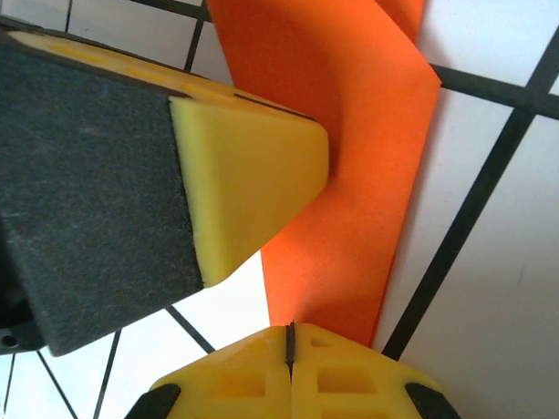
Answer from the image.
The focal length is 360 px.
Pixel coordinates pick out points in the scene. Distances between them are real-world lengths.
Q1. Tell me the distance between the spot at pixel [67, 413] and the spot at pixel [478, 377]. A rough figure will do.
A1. Around 0.21 meters.

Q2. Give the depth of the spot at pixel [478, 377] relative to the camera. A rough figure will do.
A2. About 0.07 meters from the camera.

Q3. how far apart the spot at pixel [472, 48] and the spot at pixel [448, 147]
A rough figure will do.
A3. My estimate is 0.02 meters.

